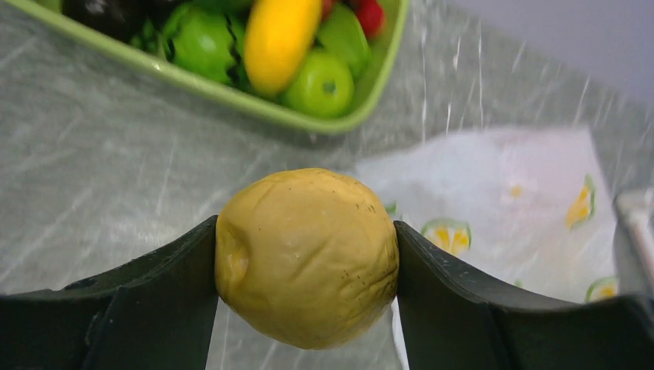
What depth does the camera see the surface at (78, 253) at?
A: 11.6 inches B: 16.3 inches C: 8.2 inches

A: 11.6 inches

distance from camera to the surface at (532, 220)?
A: 6.5 inches B: 13.9 inches

B: 13.9 inches

Along the viewing direction, how far away is the surface at (359, 103)?
A: 5.4 inches B: 13.0 inches C: 3.5 inches D: 8.4 inches

B: 13.0 inches

Find the distance between the surface at (105, 308) and the camera.
A: 8.6 inches B: 16.2 inches C: 2.4 inches D: 4.6 inches

C: 2.4 inches

